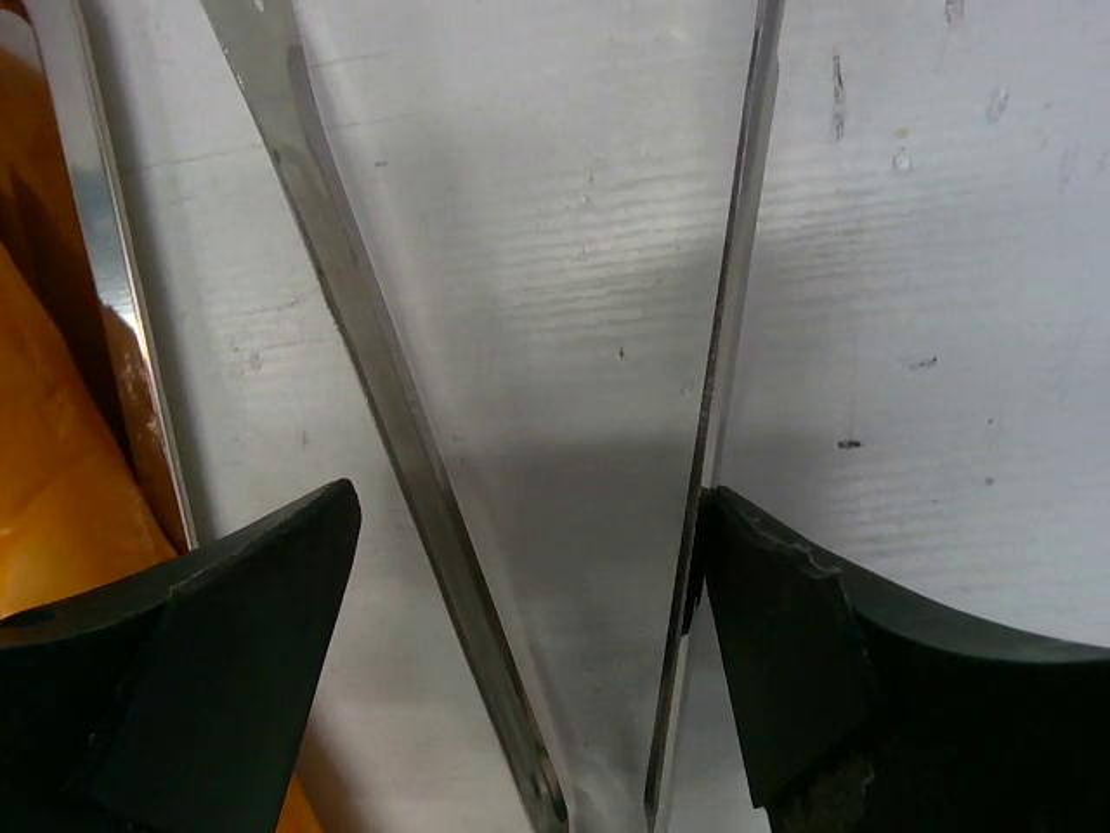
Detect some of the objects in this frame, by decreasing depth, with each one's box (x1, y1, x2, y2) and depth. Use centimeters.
metal tray: [0, 0, 198, 552], 15.3 cm
orange plastic bag: [0, 49, 321, 833], 14.9 cm

